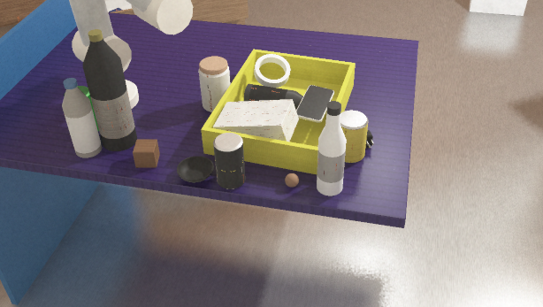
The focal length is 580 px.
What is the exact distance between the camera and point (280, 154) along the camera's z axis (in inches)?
54.28

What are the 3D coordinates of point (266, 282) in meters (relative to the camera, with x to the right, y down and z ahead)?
(-0.016, 0.425, 1.931)

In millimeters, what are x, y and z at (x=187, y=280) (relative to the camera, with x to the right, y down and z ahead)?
(-277, 422, 1942)

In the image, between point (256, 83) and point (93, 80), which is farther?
point (256, 83)

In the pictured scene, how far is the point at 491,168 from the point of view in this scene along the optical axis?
2.338m

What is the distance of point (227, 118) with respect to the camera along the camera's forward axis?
1.438m

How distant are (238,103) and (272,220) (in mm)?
769

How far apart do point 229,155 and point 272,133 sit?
149 millimetres

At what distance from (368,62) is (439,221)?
0.706 meters

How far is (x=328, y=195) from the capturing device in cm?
132.8

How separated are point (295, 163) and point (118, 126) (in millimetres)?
441

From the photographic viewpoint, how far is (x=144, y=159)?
1398mm

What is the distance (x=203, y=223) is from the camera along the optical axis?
214.0 cm

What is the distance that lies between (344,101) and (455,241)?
81.0 centimetres

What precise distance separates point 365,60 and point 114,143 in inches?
31.41

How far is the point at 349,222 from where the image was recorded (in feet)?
6.985

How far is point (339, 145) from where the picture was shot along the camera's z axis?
124.0 centimetres

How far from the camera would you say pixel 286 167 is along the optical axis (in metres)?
1.400

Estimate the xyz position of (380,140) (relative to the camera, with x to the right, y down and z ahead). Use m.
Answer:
(0.277, -0.034, 1.480)
